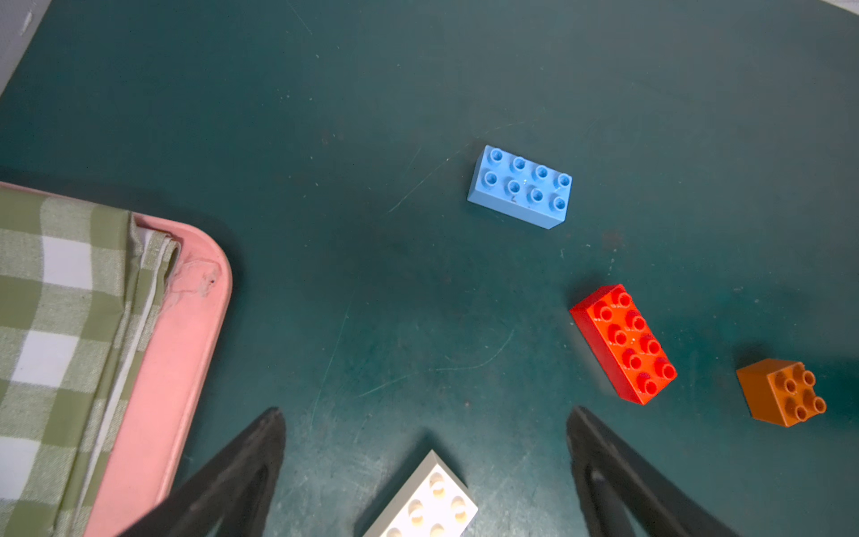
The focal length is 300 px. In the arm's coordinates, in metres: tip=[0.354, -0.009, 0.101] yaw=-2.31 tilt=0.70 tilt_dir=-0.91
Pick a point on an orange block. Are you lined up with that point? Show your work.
Orange block: at (776, 383)
Going straight down, the gripper lands at: (405, 385)
Offset right in the picture ≈ 0.241 m
Offset up in the picture ≈ -0.001 m
Picture right, in the arm's axes = (cos(yaw), sin(yaw)) = (cos(-2.31), sin(-2.31)) = (-0.674, -0.739)
Picture up, in the arm's axes = (-sin(yaw), cos(yaw)) = (0.739, -0.674)
Move = offset right × picture right + offset up × picture up = 0.241 × (-0.674, -0.739) + (-0.001) × (0.739, -0.674) = (-0.163, -0.177) m
Goal = tip + move = (0.354, -0.009) + (-0.163, -0.177) = (0.191, -0.186) m
Length of the move = √((-0.163)² + (-0.177)²) = 0.241 m
Lined up (within 0.02 m)? 0.241 ≥ 0.02, so no
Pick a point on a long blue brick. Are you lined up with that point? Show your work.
Long blue brick: at (517, 187)
Going straight down, the gripper lands at: (405, 385)
Offset right in the picture ≈ 0.069 m
Offset up in the picture ≈ 0.116 m
Picture right, in the arm's axes = (cos(yaw), sin(yaw)) = (cos(-2.31), sin(-2.31)) = (-0.674, -0.739)
Picture up, in the arm's axes = (-sin(yaw), cos(yaw)) = (0.739, -0.674)
Move = offset right × picture right + offset up × picture up = 0.069 × (-0.674, -0.739) + 0.116 × (0.739, -0.674) = (0.039, -0.129) m
Goal = tip + move = (0.354, -0.009) + (0.039, -0.129) = (0.393, -0.138) m
Length of the move = √(0.039² + (-0.129)²) = 0.135 m
Lined up (within 0.02 m)? 0.135 ≥ 0.02, so no
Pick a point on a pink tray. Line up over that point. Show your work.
Pink tray: at (162, 405)
Going straight down, the gripper lands at: (405, 385)
Offset right in the picture ≈ -0.126 m
Offset up in the picture ≈ -0.005 m
Picture right, in the arm's axes = (cos(yaw), sin(yaw)) = (cos(-2.31), sin(-2.31)) = (-0.674, -0.739)
Picture up, in the arm's axes = (-sin(yaw), cos(yaw)) = (0.739, -0.674)
Move = offset right × picture right + offset up × picture up = -0.126 × (-0.674, -0.739) + (-0.005) × (0.739, -0.674) = (0.081, 0.096) m
Goal = tip + move = (0.354, -0.009) + (0.081, 0.096) = (0.435, 0.087) m
Length of the move = √(0.081² + 0.096²) = 0.126 m
Lined up to begin with (within 0.02 m)? 0.126 ≥ 0.02, so no
